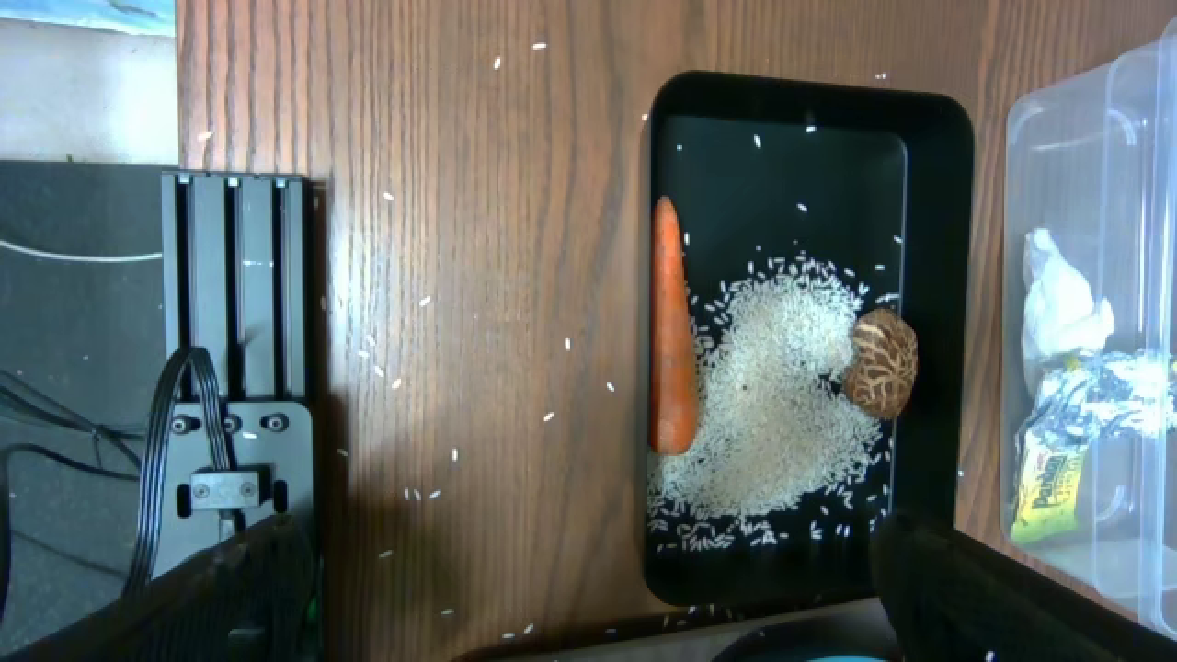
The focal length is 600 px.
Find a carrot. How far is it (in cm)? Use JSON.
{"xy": [672, 342], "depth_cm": 31.1}
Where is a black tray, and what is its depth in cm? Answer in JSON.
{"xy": [876, 168], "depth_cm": 35.4}
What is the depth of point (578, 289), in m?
0.32
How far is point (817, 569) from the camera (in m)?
0.36
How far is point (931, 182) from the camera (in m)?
0.34
